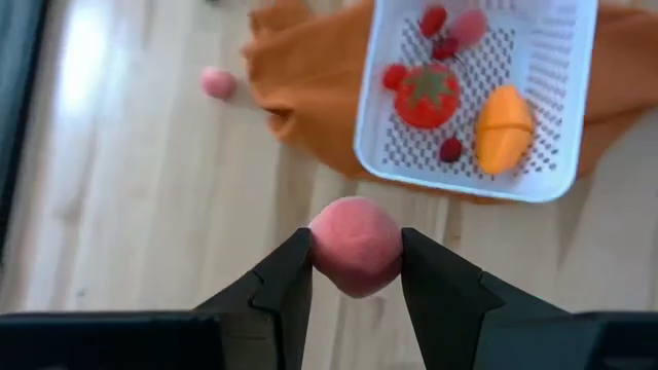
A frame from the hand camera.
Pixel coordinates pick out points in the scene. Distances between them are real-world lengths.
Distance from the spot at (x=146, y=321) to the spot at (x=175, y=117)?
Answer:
Somewhere around 0.384 m.
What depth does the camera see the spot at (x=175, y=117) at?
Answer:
Approximately 0.373 m.
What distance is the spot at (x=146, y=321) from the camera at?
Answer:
Close to 0.034 m.
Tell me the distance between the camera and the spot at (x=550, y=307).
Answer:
I'd say 0.061 m.
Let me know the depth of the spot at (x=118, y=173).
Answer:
0.380 m.
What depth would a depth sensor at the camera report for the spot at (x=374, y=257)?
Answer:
It's roughly 0.097 m from the lens.
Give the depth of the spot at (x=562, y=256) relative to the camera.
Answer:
The camera is 0.304 m from the spot at (x=562, y=256).
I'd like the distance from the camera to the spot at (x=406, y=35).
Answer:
It's roughly 0.330 m from the lens.
